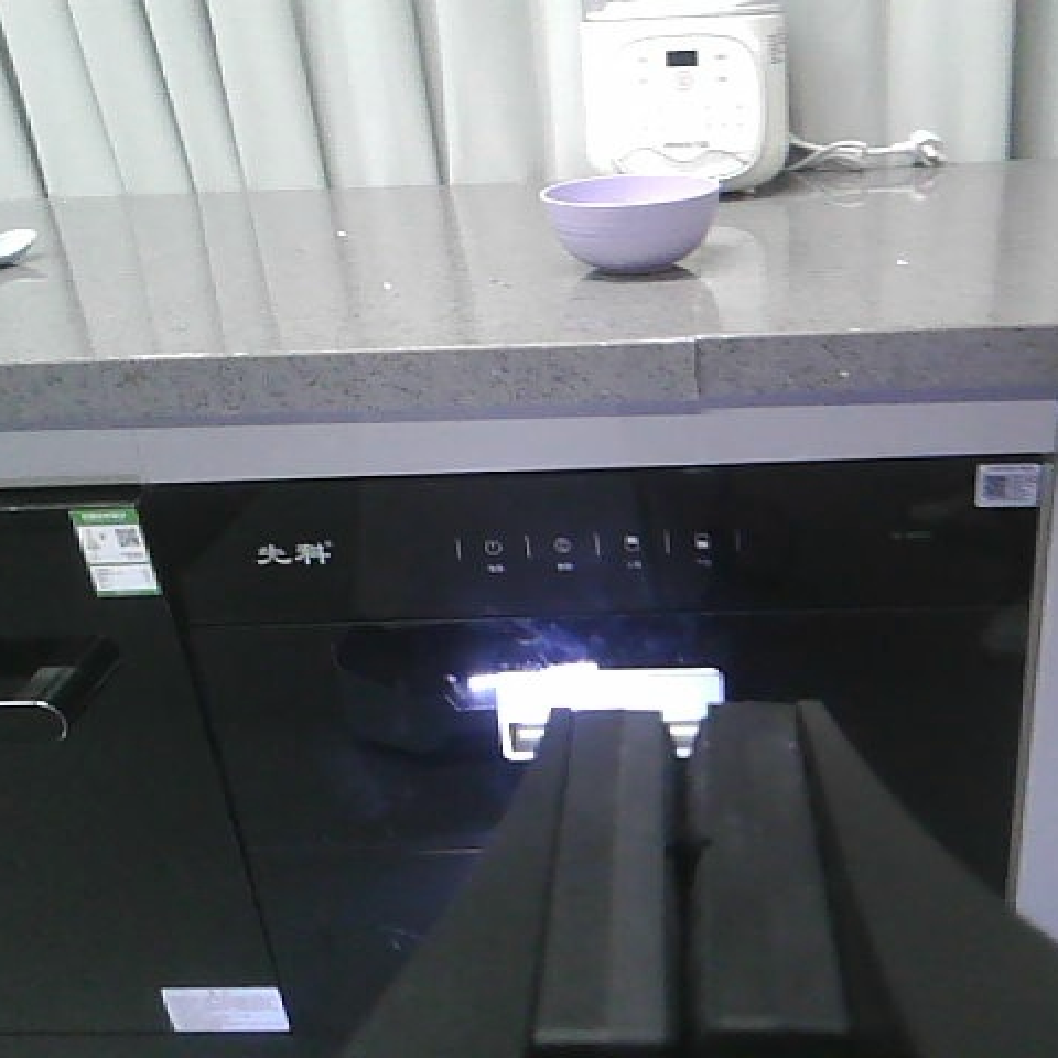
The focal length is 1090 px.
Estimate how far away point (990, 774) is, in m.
0.80
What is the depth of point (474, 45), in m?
1.20
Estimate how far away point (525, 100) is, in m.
1.24
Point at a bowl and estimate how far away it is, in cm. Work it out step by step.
Location: (627, 225)
Opposite edges: (552, 223), (710, 223)
Apparent span = 710 - 552 = 158 px
True span ≈ 11.5 cm
Distance = focal length × true span / apparent span = 1090 × 11.5 / 158 = 79.3 cm
